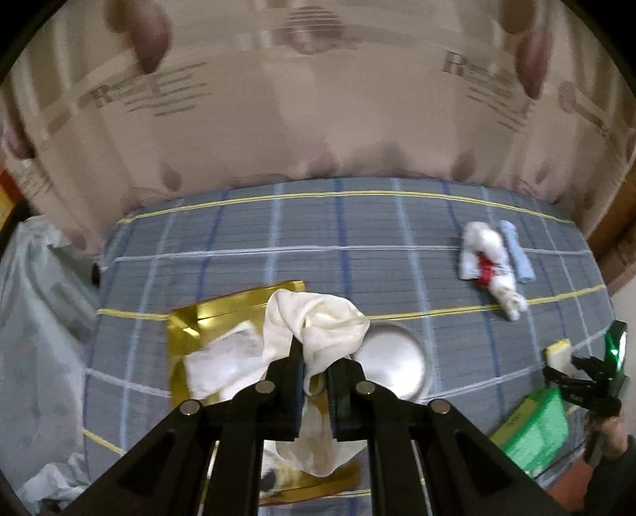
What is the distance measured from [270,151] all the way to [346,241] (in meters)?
0.196

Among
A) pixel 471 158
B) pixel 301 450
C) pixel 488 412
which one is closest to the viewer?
pixel 301 450

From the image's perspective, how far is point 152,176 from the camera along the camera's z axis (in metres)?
0.377

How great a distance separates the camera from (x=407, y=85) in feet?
0.857

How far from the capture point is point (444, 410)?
0.061 metres

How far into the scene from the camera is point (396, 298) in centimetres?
31.1

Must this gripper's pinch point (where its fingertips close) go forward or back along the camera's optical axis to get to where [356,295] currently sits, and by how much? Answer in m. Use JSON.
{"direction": "forward", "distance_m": 0.185}

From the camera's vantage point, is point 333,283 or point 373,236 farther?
point 373,236

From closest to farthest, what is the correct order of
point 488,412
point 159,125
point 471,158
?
point 488,412
point 159,125
point 471,158

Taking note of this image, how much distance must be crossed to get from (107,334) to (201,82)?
1.350ft

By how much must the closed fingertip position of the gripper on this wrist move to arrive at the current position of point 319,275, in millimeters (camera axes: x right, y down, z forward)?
(9, -32, 201)

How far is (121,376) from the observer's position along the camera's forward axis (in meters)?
0.254

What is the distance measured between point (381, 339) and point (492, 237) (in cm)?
22.9

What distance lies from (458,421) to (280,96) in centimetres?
38.1

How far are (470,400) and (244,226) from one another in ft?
1.374

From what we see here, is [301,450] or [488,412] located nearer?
[301,450]

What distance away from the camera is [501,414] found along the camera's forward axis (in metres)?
0.213

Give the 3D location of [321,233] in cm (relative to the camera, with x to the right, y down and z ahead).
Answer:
(1.2, -6.0, 36.7)

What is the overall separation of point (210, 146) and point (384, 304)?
36.6 centimetres

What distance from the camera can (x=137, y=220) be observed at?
0.411 metres

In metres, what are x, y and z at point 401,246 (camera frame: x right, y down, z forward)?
(0.133, -0.042, 0.353)

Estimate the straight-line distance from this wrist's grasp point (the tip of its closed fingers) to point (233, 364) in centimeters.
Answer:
14.9

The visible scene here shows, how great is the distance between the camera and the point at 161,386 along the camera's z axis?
25.4 centimetres

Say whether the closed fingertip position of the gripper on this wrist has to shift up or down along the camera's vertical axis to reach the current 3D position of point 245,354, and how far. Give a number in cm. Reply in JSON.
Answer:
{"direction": "down", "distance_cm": 5.3}

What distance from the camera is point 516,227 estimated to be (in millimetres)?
373

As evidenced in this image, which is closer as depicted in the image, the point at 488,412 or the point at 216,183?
the point at 488,412

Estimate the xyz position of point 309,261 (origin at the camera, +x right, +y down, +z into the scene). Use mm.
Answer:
(-6, -17, 343)
